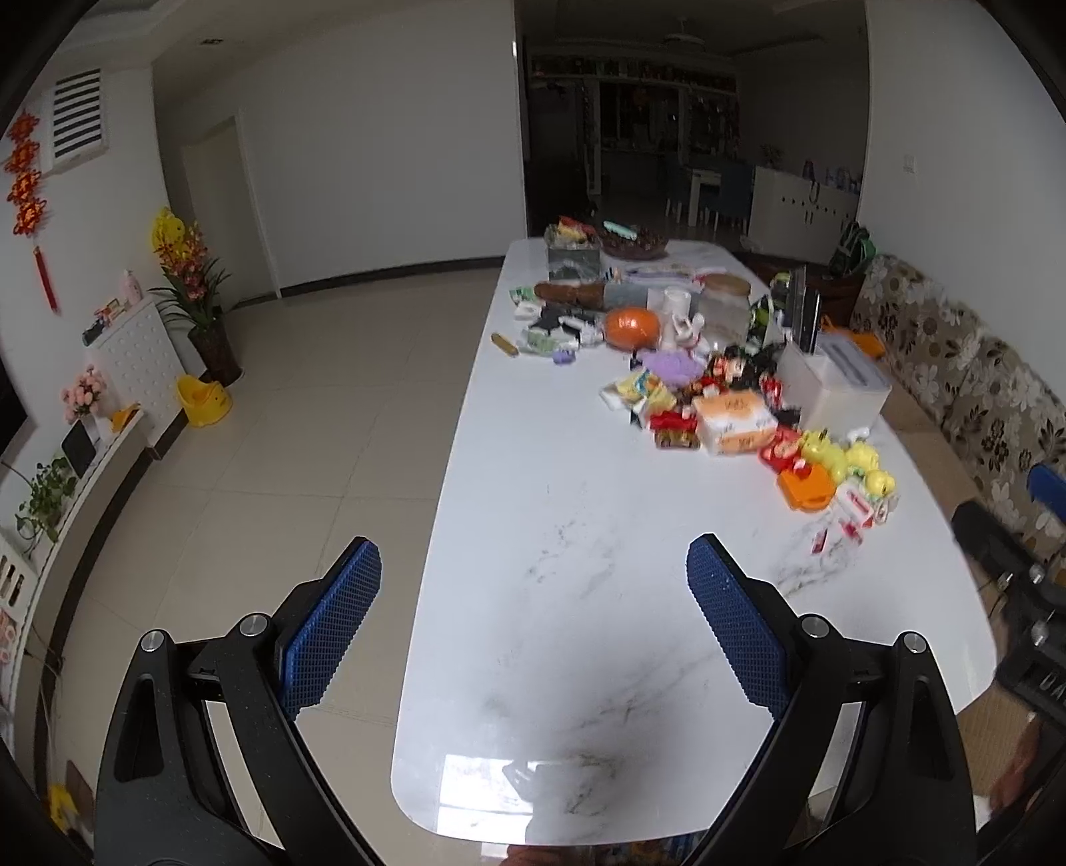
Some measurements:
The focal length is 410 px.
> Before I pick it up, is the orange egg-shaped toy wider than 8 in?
No.
